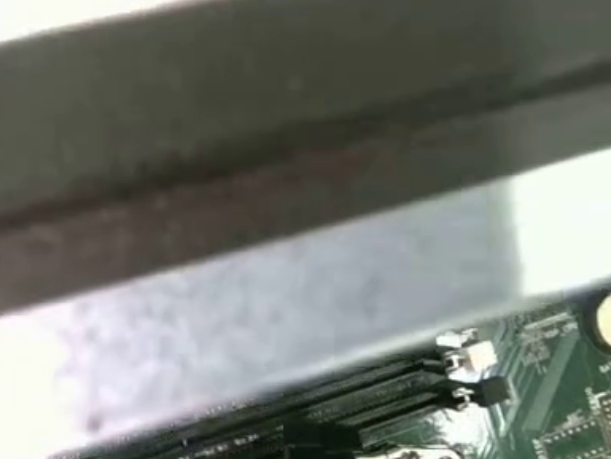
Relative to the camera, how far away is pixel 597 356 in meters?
0.197

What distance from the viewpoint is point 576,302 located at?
19.6 cm

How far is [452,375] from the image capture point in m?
0.177

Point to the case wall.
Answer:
[253, 169]

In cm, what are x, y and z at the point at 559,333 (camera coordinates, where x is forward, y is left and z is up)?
(19.6, -7.7, -3.2)

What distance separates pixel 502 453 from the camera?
187 millimetres

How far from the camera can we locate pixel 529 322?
19.4 cm

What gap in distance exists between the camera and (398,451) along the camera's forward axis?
0.585ft

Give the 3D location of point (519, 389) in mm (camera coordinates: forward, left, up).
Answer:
(191, -63, -47)

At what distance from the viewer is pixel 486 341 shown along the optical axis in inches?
6.76

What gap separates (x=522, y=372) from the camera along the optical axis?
19.2cm
